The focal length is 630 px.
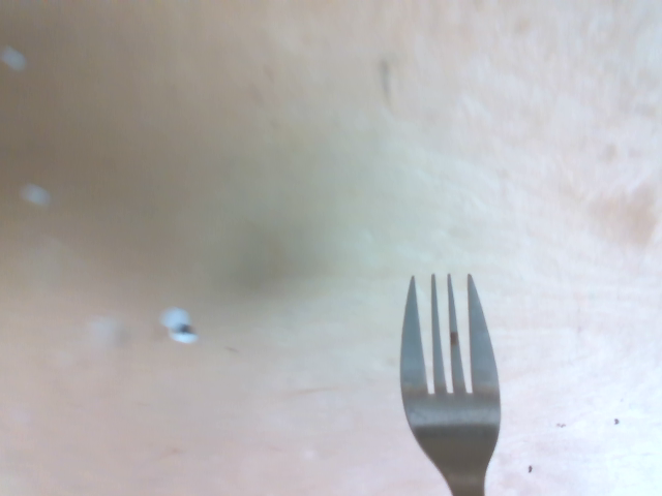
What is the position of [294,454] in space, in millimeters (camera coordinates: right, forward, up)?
(-15, 258, -87)

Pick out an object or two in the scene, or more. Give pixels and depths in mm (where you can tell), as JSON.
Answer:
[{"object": "blurred board", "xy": [259, 156], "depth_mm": 272}, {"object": "fork", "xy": [452, 422]}]

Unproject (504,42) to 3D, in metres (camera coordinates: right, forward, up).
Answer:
(0.074, 0.271, 0.086)

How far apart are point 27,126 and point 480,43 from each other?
7.89 inches

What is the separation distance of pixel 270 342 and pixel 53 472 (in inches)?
4.09

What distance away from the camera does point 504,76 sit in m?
0.27

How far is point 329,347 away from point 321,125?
0.10 metres

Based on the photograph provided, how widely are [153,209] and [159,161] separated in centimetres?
2.1

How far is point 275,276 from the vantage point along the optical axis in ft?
0.87

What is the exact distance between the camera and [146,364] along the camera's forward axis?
0.868 ft

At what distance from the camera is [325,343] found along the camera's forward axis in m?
0.26

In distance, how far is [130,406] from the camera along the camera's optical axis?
0.26 m

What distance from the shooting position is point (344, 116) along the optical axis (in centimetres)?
27.2

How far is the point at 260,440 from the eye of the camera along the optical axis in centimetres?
25.9

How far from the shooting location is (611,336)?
0.842 ft
